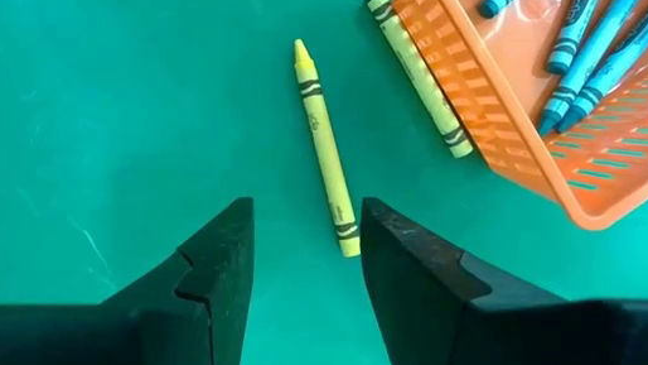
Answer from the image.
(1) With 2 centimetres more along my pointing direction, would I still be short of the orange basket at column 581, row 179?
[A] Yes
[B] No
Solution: [A] Yes
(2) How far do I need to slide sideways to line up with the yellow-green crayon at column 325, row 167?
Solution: 1.0 centimetres right
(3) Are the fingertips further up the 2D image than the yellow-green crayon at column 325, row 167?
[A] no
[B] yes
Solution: [A] no
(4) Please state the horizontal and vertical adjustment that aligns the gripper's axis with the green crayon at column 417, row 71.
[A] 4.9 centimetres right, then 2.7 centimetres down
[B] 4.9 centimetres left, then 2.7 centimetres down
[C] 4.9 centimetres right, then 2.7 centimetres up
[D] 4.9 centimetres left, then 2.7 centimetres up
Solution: [C] 4.9 centimetres right, then 2.7 centimetres up
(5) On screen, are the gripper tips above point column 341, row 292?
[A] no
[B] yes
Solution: [B] yes
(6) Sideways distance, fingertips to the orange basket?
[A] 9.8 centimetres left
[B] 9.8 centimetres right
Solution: [B] 9.8 centimetres right
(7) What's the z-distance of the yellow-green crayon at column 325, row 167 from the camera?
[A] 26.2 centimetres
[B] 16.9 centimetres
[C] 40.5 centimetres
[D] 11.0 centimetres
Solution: [B] 16.9 centimetres
